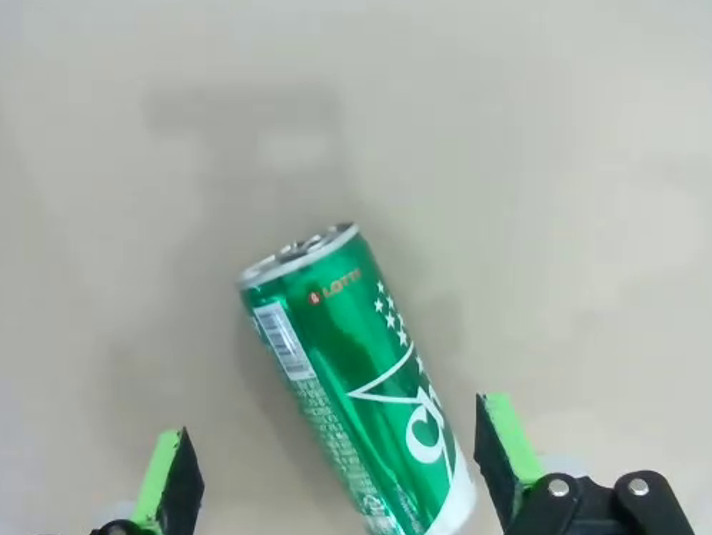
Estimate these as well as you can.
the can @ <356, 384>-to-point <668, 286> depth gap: 6.5 cm
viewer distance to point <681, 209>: 23.2 cm
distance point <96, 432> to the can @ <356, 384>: 13.7 cm
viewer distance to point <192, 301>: 21.3 cm
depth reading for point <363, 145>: 21.1 cm
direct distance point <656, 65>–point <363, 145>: 15.8 cm
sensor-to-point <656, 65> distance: 21.8 cm
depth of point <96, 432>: 21.8 cm
